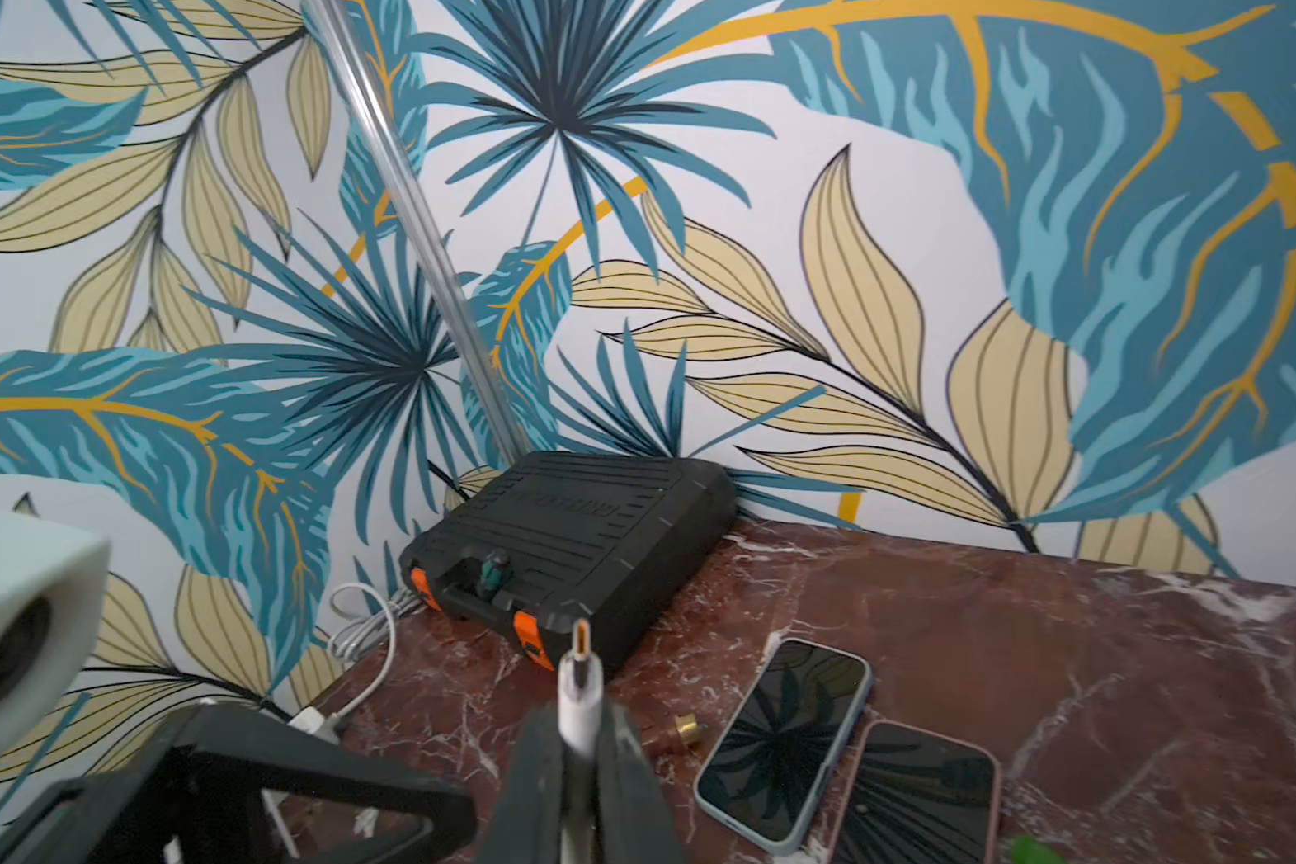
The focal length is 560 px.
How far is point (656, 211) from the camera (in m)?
0.580
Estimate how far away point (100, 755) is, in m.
0.579
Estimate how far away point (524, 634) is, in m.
0.538
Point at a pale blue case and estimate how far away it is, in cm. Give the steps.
Location: (783, 743)
Endpoints: (738, 832), (836, 649)
Span in the image = √((836 - 738)² + (832 - 649)²) = 208 px
Physical span ≈ 14.9 cm
Depth = focal length × physical span / span in the image = 560 × 14.9 / 208 = 40.1 cm
